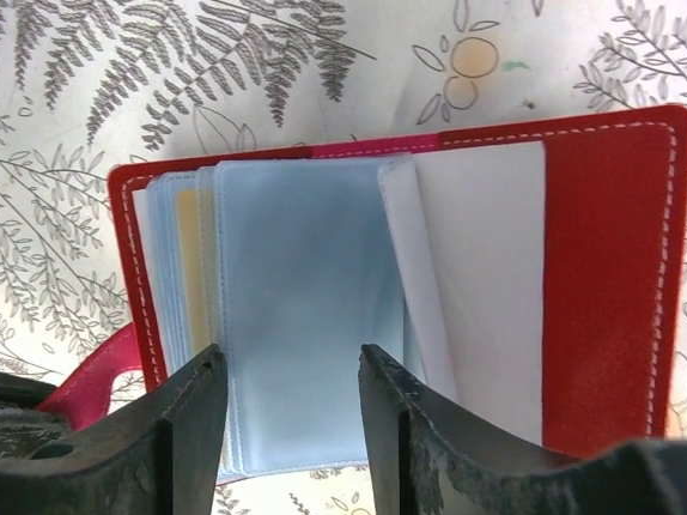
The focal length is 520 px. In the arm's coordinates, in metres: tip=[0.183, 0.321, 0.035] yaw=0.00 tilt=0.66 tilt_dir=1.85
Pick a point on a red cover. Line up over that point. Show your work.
Red cover: pixel (620, 152)
Going straight down, the gripper lands at: (293, 355)
Error right in the image ≈ 0.084 m
Error up in the image ≈ 0.056 m
Image right, in the arm's axes = (cos(yaw), sin(yaw)) = (cos(0.00), sin(0.00)) = (1.000, 0.000)
Image up, in the arm's axes = (-sin(yaw), cos(yaw)) = (0.000, 1.000)
Move = error right · image right + error up · image up = 0.084 · (1.000, 0.000) + 0.056 · (0.000, 1.000) = (0.084, 0.056) m
Target = tip + move = (0.183, 0.321) + (0.084, 0.056) = (0.267, 0.377) m
Length of the move = √(0.084² + 0.056²) = 0.101 m
Lined up to begin with (within 0.02 m)? 0.101 ≥ 0.02, so no
